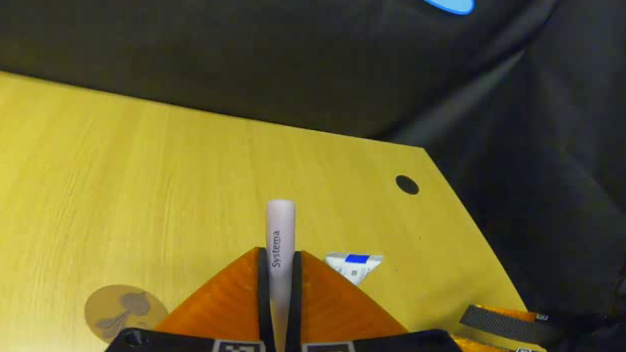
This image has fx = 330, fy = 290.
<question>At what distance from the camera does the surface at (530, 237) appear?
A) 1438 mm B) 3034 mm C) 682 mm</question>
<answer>C) 682 mm</answer>
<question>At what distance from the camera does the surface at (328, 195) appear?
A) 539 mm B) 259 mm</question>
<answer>A) 539 mm</answer>
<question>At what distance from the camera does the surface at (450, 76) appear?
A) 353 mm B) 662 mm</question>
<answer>B) 662 mm</answer>
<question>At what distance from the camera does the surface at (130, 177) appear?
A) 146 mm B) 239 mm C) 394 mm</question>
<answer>C) 394 mm</answer>
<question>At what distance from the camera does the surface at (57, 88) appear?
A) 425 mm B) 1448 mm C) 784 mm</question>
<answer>A) 425 mm</answer>
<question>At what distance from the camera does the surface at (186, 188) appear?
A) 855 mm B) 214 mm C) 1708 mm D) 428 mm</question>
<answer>D) 428 mm</answer>
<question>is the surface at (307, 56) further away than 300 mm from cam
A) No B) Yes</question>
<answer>B) Yes</answer>
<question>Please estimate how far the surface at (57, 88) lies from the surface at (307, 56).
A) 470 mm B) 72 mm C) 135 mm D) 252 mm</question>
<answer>A) 470 mm</answer>
